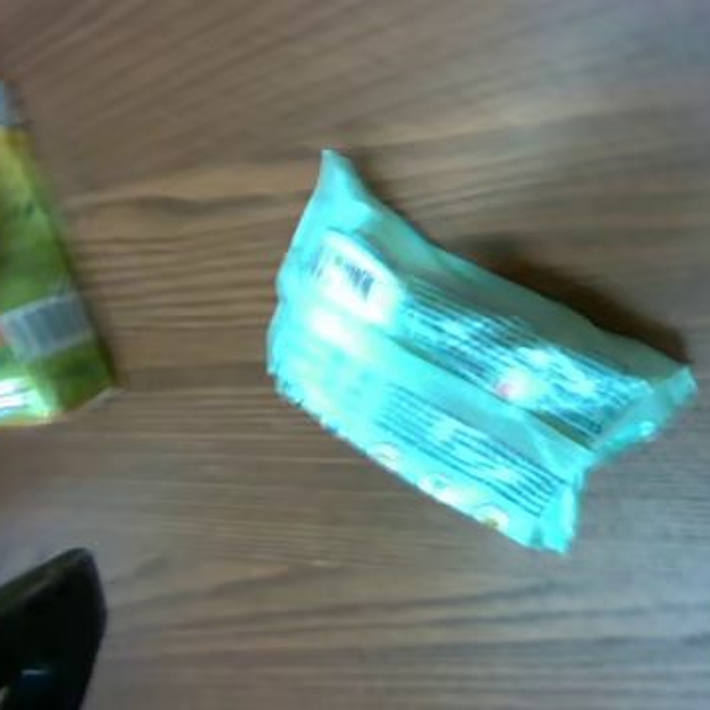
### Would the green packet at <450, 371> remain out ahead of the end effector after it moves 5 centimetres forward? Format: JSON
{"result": true}

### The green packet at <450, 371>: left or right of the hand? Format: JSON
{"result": "right"}

